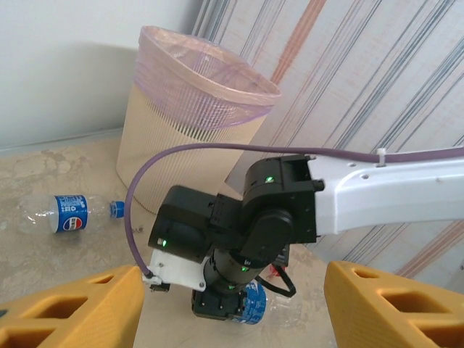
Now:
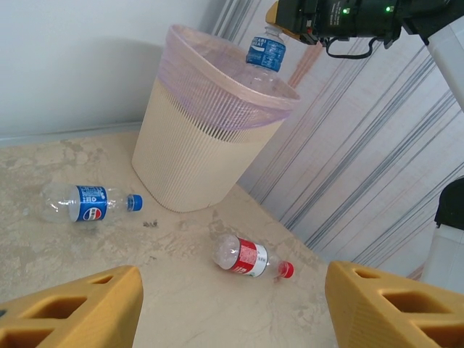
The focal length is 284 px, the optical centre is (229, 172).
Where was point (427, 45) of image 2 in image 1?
moved
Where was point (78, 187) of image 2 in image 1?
[56, 197]
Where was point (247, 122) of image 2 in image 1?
[226, 121]
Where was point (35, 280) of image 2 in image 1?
[13, 295]
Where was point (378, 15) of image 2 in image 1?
moved
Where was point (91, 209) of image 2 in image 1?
[71, 219]
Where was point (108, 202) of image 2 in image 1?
[88, 211]
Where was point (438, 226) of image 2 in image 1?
moved
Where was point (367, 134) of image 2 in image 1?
[354, 125]
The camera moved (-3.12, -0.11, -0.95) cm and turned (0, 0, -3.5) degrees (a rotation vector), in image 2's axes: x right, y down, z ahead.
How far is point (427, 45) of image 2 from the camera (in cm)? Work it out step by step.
In image 1: it moved, so can't triangulate
Depth: about 36.7 cm
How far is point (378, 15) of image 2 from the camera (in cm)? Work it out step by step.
In image 1: it moved, so can't triangulate
Depth: about 39.8 cm
